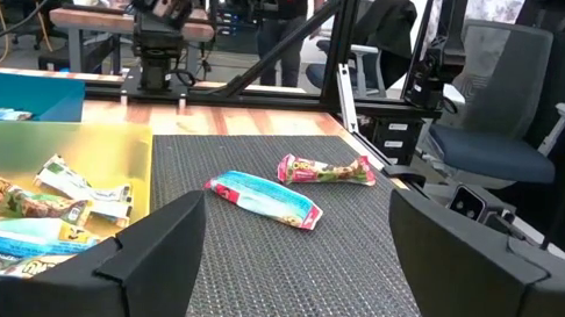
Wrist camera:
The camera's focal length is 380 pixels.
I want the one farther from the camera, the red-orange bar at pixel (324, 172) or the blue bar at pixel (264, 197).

red-orange bar

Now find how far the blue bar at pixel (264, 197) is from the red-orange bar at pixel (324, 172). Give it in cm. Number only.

11.1

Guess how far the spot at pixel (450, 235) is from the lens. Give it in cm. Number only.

7.9

